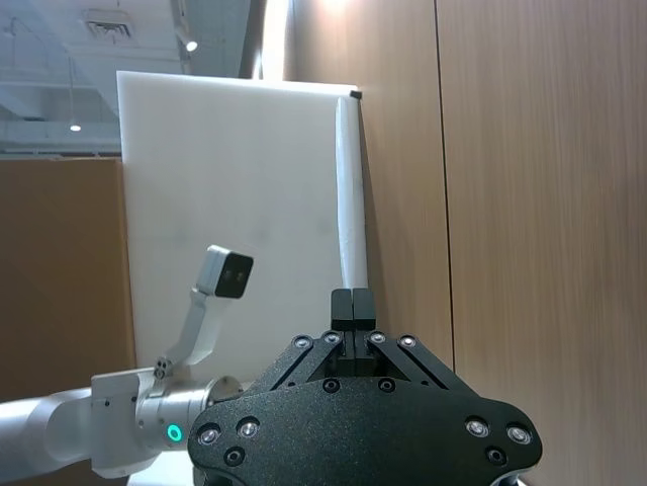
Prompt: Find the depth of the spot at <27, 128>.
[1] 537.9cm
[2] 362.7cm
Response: 2

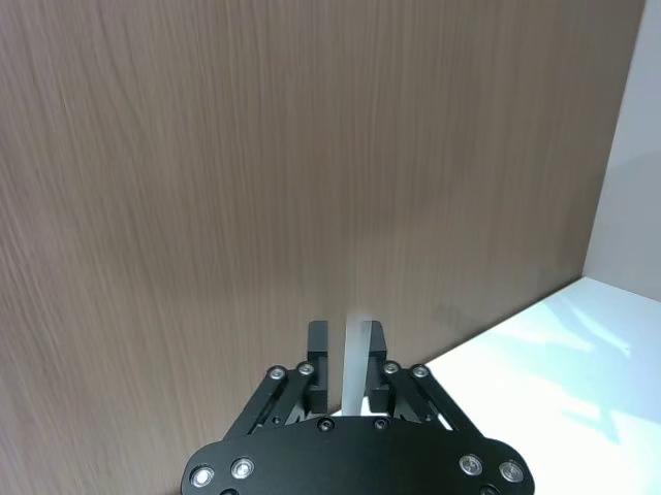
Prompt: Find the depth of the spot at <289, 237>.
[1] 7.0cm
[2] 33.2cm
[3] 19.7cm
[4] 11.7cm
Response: 2

